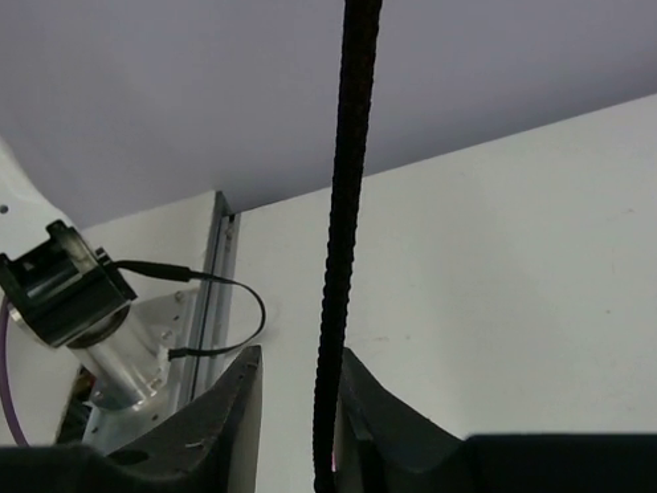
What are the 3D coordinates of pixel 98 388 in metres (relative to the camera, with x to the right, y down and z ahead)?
(-0.210, 0.130, 0.457)

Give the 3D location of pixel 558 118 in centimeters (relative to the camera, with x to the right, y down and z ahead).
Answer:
(28.1, -15.6, 65.9)

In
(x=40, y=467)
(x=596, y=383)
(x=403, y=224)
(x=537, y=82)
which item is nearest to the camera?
(x=40, y=467)

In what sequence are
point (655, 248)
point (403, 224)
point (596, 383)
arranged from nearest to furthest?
point (596, 383)
point (655, 248)
point (403, 224)

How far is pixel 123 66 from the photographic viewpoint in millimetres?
601

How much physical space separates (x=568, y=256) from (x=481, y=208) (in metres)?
0.106

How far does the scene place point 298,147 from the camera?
2.207 feet

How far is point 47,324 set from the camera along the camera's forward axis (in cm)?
36.7

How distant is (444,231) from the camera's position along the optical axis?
526 millimetres

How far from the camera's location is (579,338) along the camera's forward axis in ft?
1.281

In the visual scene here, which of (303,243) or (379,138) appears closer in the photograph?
(303,243)

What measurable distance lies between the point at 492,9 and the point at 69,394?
595mm

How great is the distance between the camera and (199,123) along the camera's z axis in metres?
0.647

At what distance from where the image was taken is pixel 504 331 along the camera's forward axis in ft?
1.359

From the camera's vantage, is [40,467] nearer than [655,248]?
Yes

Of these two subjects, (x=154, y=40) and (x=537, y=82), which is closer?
(x=154, y=40)

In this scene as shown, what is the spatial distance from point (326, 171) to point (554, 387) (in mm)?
414

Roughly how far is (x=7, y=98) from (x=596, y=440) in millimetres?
735

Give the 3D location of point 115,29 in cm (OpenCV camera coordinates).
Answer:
(-23.6, -24.0, 57.6)

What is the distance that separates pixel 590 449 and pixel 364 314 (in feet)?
1.436

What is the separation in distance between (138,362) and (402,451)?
41.2 cm

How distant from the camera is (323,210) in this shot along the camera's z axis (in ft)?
2.009

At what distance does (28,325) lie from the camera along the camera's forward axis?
1.191ft
